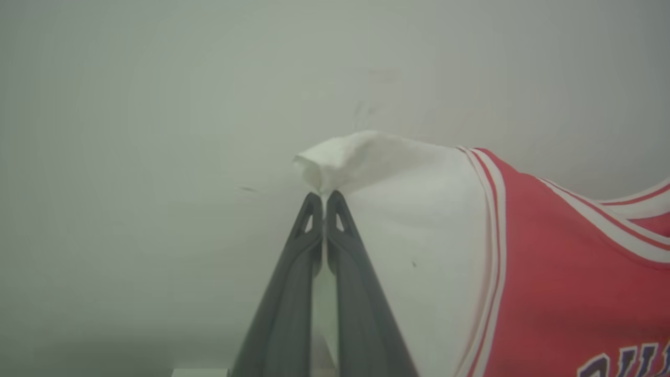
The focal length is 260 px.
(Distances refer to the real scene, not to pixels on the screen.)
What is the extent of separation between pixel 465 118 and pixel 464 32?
73 millimetres

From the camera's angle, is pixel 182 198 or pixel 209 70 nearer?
pixel 209 70

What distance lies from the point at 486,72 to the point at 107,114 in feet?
1.15

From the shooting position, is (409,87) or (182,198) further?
(182,198)

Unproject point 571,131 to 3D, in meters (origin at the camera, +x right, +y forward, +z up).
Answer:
(0.238, 0.244, 0.048)

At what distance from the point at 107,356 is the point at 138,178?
29.4 centimetres

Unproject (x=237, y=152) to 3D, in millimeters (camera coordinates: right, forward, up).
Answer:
(-94, 252, 27)

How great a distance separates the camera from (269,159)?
25.5 cm

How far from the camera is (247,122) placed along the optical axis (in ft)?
0.79

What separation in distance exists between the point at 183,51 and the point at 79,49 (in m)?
0.10

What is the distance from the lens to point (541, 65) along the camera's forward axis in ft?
0.72

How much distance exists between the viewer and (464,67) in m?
0.22

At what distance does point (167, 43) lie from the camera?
0.21 meters

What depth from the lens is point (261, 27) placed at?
0.21 m

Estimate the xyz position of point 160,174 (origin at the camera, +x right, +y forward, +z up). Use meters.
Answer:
(-0.178, 0.261, 0.006)

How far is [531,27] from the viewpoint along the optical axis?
0.21 m

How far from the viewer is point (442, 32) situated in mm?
209

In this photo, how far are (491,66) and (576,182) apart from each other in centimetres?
17.1

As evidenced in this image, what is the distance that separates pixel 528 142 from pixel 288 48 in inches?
9.69

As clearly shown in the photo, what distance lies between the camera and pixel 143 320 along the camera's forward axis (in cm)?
33.4

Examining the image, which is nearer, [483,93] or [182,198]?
[483,93]
